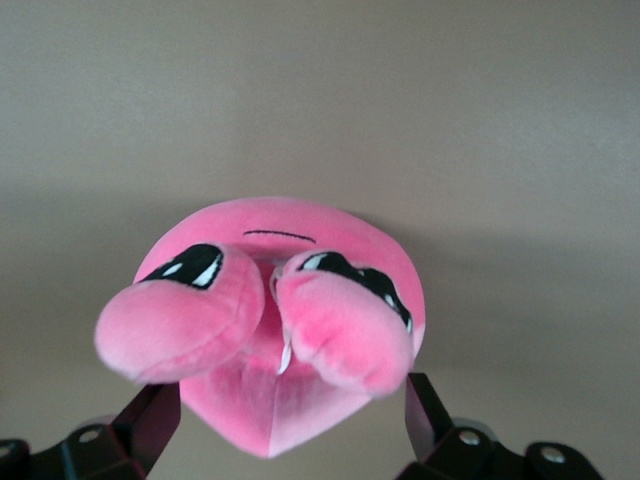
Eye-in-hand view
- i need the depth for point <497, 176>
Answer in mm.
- 290 mm, roughly.
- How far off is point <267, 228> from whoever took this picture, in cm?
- It's about 21.1 cm away.
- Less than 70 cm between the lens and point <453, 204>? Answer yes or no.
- Yes.
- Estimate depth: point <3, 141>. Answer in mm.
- Around 294 mm.
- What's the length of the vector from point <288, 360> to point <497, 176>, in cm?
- They're about 21.7 cm apart.
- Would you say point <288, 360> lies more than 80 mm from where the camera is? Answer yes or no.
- Yes.
